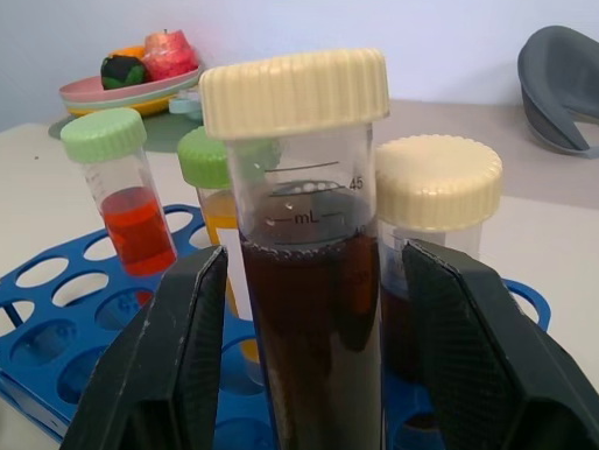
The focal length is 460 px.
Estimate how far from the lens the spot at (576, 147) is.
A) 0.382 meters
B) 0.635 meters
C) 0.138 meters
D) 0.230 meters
A)

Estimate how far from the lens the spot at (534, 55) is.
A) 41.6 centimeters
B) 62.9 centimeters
A)

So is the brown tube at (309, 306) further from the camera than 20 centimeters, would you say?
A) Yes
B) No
B)

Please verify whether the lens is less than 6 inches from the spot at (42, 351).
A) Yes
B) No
B)

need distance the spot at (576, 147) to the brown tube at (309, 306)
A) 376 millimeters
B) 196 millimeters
A)

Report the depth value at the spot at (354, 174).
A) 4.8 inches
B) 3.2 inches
B)

